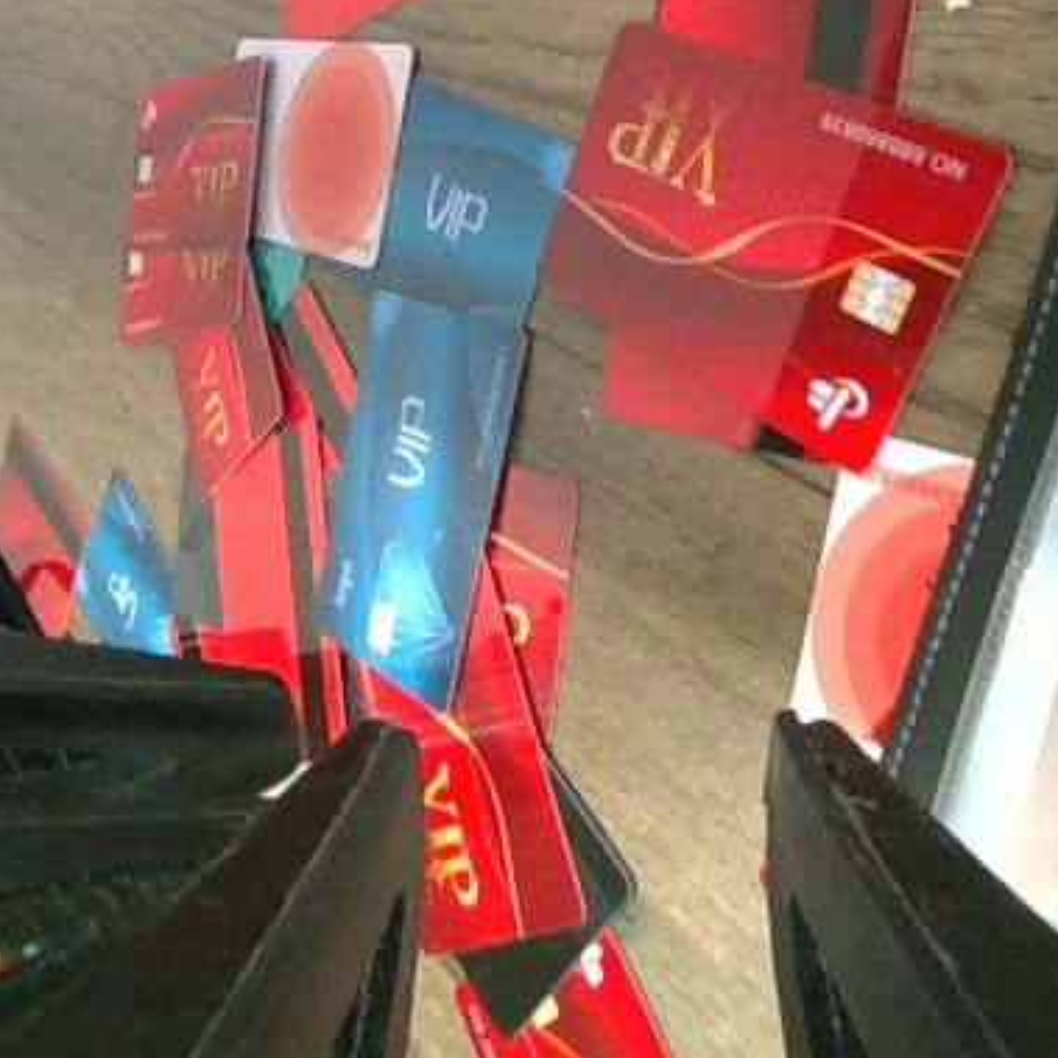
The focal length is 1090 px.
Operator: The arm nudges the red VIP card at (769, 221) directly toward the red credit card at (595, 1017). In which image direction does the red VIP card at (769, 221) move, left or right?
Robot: left
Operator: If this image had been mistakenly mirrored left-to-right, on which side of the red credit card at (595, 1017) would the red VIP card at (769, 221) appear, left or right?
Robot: left
